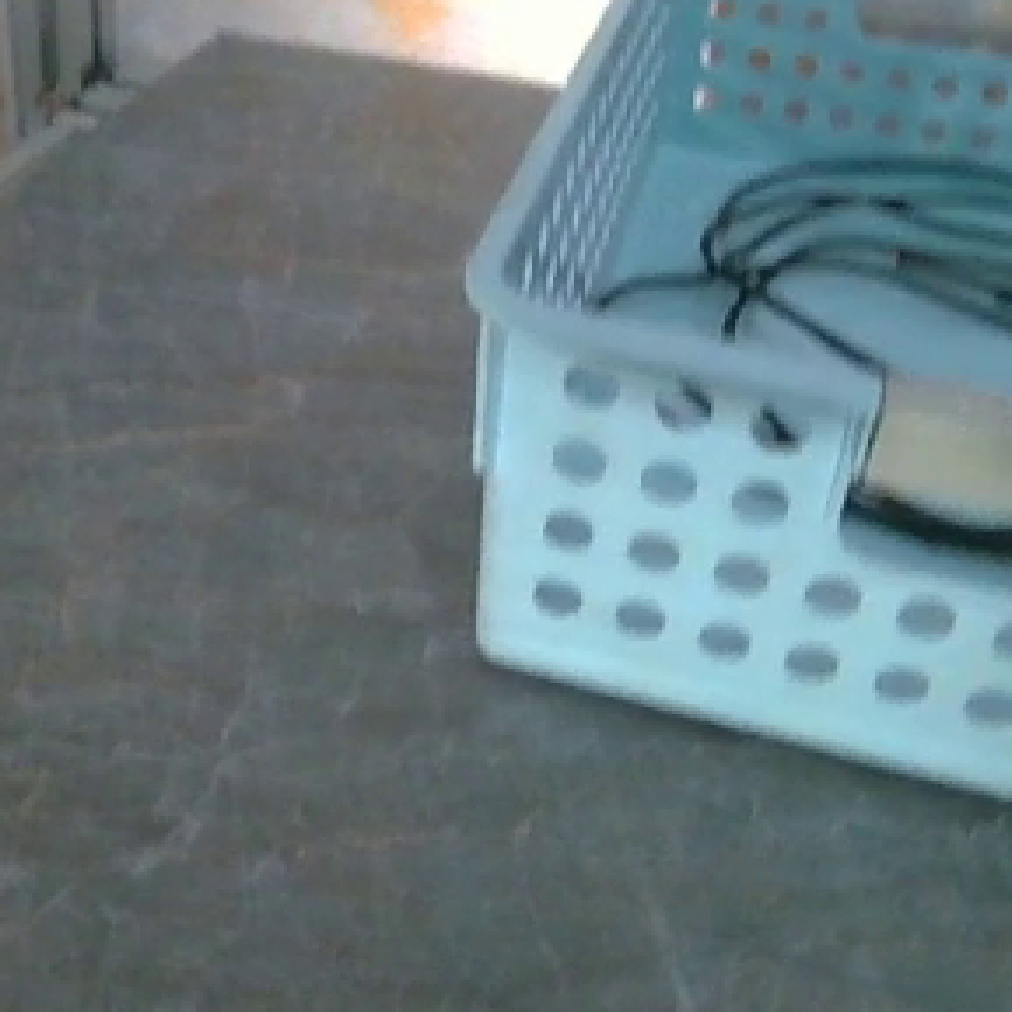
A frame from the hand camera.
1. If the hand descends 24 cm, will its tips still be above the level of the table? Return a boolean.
false
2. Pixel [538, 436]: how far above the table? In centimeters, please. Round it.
Its height is 6 cm.
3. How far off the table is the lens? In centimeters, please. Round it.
The camera is at 19 cm.
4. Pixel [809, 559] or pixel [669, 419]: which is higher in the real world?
Pixel [669, 419] is higher.
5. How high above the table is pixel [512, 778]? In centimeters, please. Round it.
Its height is 0 cm.
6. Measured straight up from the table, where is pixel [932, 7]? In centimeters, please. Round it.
Its height is 6 cm.
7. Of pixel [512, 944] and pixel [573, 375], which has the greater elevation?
It's pixel [573, 375].
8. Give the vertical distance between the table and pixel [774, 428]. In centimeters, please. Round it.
It's 7 cm up.
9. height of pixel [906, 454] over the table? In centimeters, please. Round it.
Its height is 8 cm.
